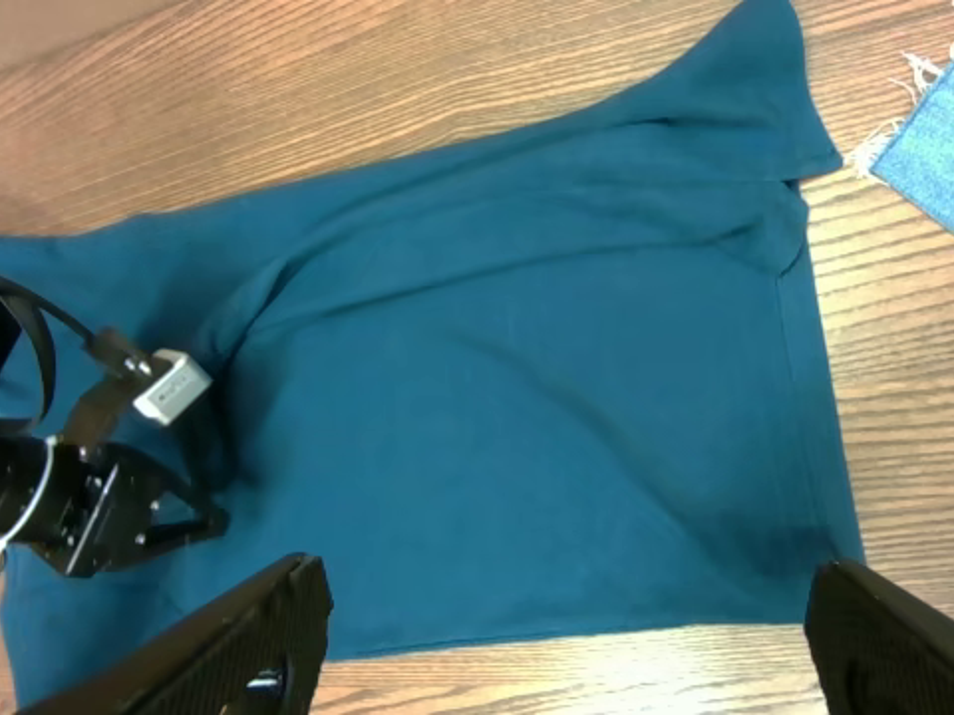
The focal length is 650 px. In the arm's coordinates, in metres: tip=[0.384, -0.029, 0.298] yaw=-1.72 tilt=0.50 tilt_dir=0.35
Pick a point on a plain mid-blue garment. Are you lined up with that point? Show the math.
Plain mid-blue garment: at (495, 320)
Where the gripper would land: (697, 415)
Gap right in the picture ≈ -0.132 m
Gap up in the picture ≈ 0.059 m
Picture right, in the arm's axes = (cos(yaw), sin(yaw)) = (cos(-1.72), sin(-1.72)) = (-0.149, -0.989)
Picture up, in the arm's axes = (-sin(yaw), cos(yaw)) = (0.989, -0.149)
Move = gap right × picture right + gap up × picture up = -0.132 × (-0.149, -0.989) + 0.059 × (0.989, -0.149) = (0.078, 0.122) m
Goal = tip + move = (0.384, -0.029) + (0.078, 0.122) = (0.462, 0.093) m
Length of the move = √(0.078² + 0.122²) = 0.145 m
Lined up (within 0.02 m)? 0.145 ≥ 0.02, so no
